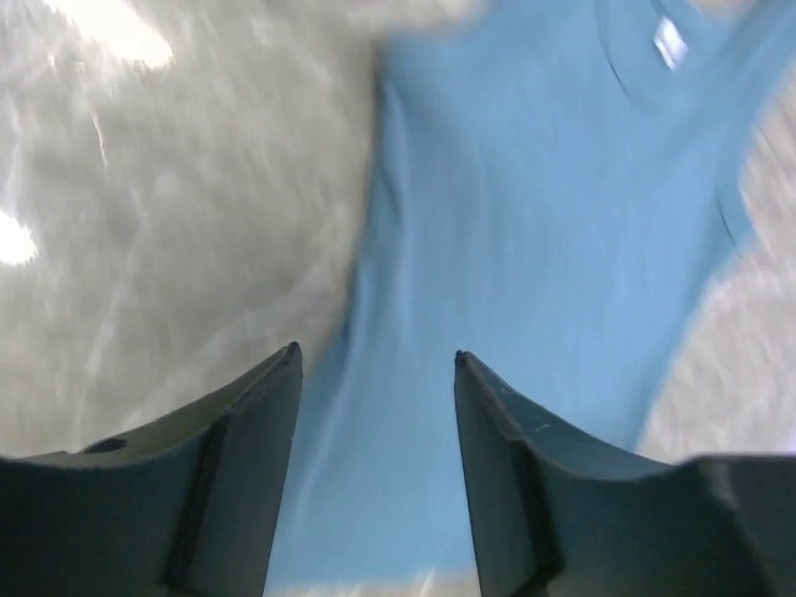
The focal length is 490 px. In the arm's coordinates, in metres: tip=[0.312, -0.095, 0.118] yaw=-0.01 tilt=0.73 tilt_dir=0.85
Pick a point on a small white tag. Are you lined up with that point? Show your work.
Small white tag: pixel (669, 44)
Where the gripper would land, going straight down: (276, 272)
Error right in the picture: about 0.254 m
Error up in the picture: about 0.118 m
Picture right, in the arm's axes = (cos(yaw), sin(yaw)) = (cos(-0.01), sin(-0.01)) = (1.000, -0.010)
Picture up, in the arm's axes = (-sin(yaw), cos(yaw)) = (0.010, 1.000)
Move = error right * picture right + error up * picture up = 0.254 * (1.000, -0.010) + 0.118 * (0.010, 1.000) = (0.255, 0.115) m
New position = tip + move = (0.312, -0.095) + (0.255, 0.115) = (0.567, 0.020) m
Length of the move = sqrt(0.255^2 + 0.115^2) = 0.280 m
Lined up (within 0.02 m)? 0.280 >= 0.02, so no
